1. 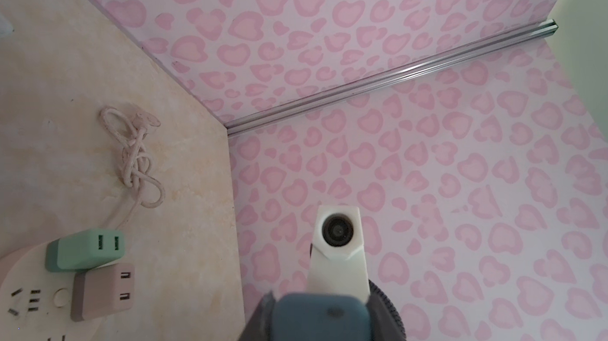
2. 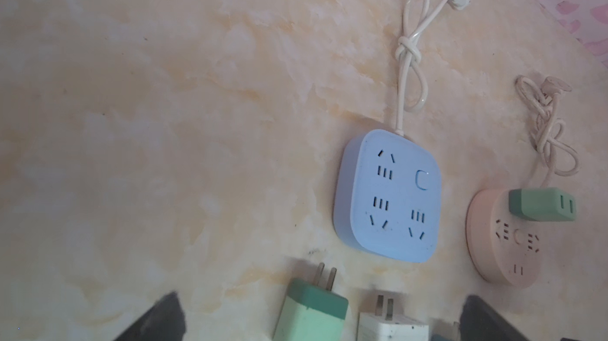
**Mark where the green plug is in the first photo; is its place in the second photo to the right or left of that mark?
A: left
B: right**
B

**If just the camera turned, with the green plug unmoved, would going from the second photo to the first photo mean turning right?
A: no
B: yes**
B

